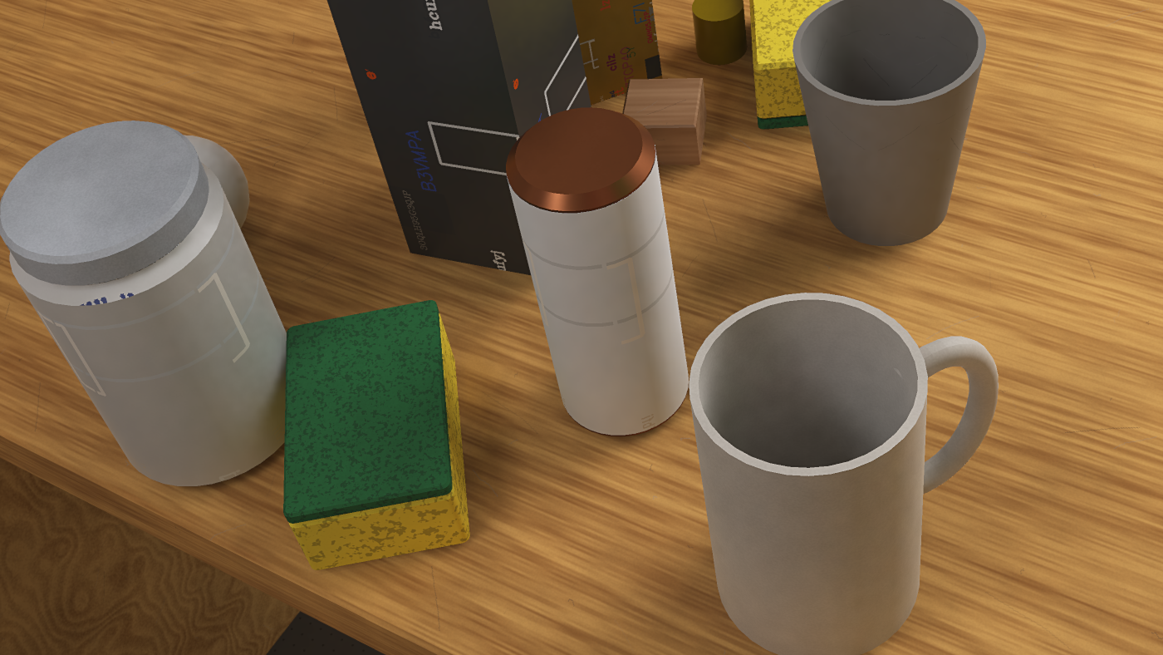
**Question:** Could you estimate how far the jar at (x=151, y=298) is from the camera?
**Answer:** I'd say 533 mm.

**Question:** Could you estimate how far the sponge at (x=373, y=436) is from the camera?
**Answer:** I'd say 570 mm.

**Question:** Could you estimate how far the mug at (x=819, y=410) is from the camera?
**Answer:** I'd say 529 mm.

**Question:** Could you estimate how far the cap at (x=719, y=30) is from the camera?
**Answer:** I'd say 733 mm.

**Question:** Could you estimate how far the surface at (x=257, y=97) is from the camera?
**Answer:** I'd say 787 mm.

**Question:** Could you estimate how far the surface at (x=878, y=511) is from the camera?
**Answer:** I'd say 463 mm.

